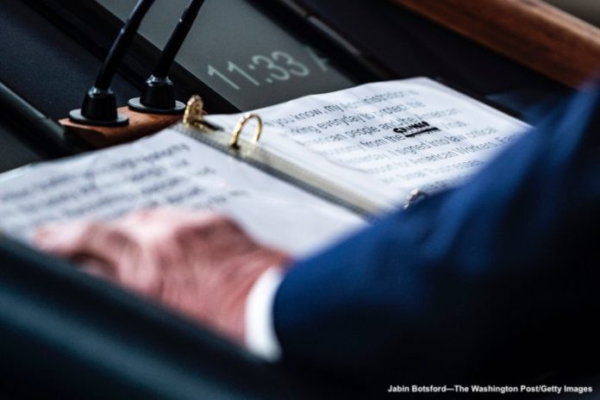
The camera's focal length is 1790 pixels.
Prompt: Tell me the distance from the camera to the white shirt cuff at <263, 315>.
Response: roughly 1.22 meters

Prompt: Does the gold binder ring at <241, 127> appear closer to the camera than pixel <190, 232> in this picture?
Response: nope

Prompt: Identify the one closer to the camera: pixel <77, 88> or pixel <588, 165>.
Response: pixel <588, 165>

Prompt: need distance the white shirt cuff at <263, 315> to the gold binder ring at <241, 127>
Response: roughly 0.42 meters

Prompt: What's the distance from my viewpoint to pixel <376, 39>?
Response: roughly 2.22 meters

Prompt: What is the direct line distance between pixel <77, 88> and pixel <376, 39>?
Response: roughly 0.44 meters

